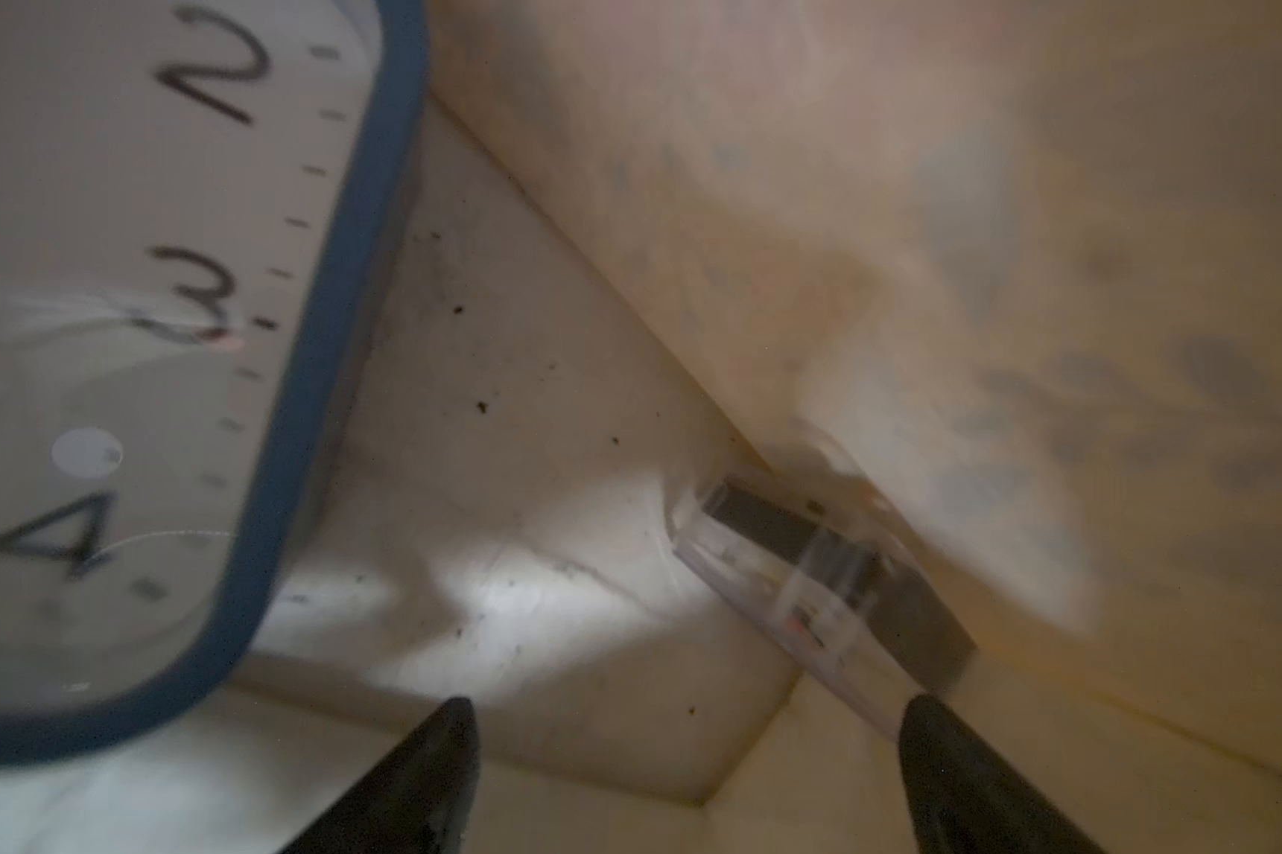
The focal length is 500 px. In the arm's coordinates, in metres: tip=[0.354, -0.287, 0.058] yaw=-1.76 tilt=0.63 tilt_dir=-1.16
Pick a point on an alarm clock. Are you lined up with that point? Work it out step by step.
Alarm clock: pixel (191, 141)
Spot straight below the gripper: (608, 633)
Offset right in the image ≈ -0.064 m
Offset up in the image ≈ 0.089 m
Image right, in the arm's axes = (cos(yaw), sin(yaw)) = (cos(-1.76), sin(-1.76)) = (-0.188, -0.982)
Image up, in the arm's axes = (-sin(yaw), cos(yaw)) = (0.982, -0.188)
Move = offset right × image right + offset up × image up = -0.064 × (-0.188, -0.982) + 0.089 × (0.982, -0.188) = (0.099, 0.046) m
New position = tip + move = (0.354, -0.287) + (0.099, 0.046) = (0.453, -0.241) m
Length of the move = √(0.099² + 0.046²) = 0.109 m
Lined up (within 0.02 m)? 0.109 ≥ 0.02, so no
